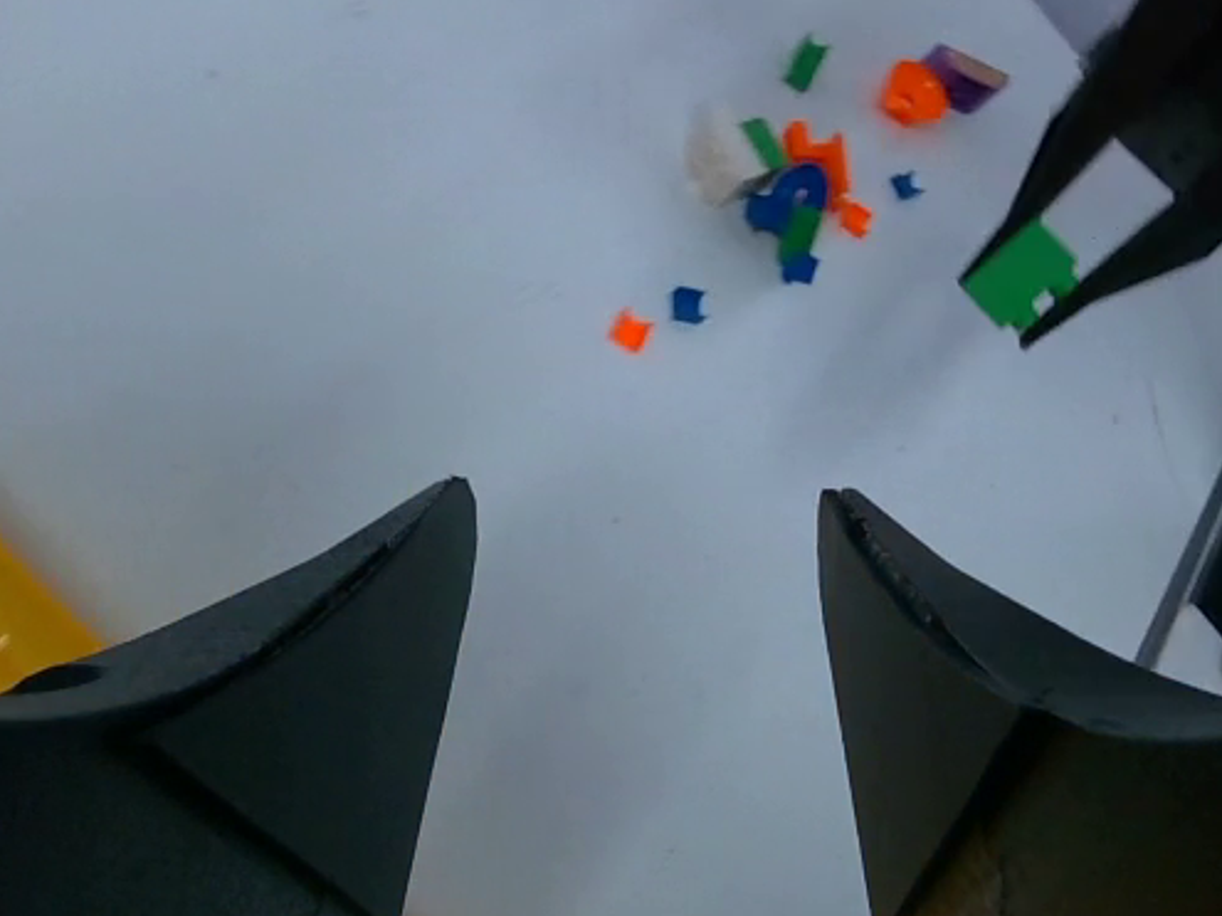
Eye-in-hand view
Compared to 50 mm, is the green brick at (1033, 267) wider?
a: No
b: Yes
a
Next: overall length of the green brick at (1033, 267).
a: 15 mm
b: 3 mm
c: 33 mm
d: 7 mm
c
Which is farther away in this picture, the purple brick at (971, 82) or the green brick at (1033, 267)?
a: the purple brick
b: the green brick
a
